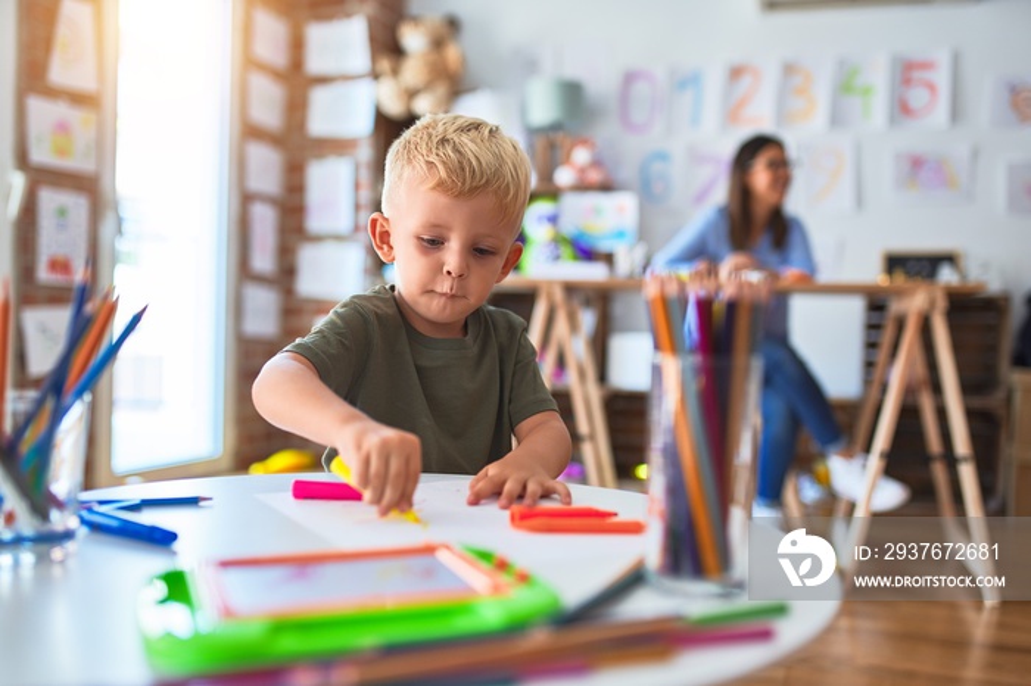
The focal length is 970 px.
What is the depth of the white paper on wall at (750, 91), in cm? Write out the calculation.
Edge pixels: (749, 62), (749, 128)
True size ≈ 27.6 cm
Apparent size = 128 - 62 = 66 px
Depth = focal length × true size / apparent size = 970 × 27.6 / 66 = 405.6 cm
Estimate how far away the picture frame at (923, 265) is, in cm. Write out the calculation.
Edge pixels: (882, 265), (962, 265)
True size ≈ 31.6 cm
Apparent size = 962 - 882 = 80 px
Depth = focal length × true size / apparent size = 970 × 31.6 / 80 = 383.1 cm
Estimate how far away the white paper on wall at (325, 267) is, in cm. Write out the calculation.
Edge pixels: (295, 272), (365, 272)
True size ≈ 28.2 cm
Apparent size = 365 - 295 = 70 px
Depth = focal length × true size / apparent size = 970 × 28.2 / 70 = 390.8 cm
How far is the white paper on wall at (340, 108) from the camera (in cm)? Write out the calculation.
Edge pixels: (307, 108), (375, 108)
True size ≈ 27.3 cm
Apparent size = 375 - 307 = 68 px
Depth = focal length × true size / apparent size = 970 × 27.3 / 68 = 389.4 cm
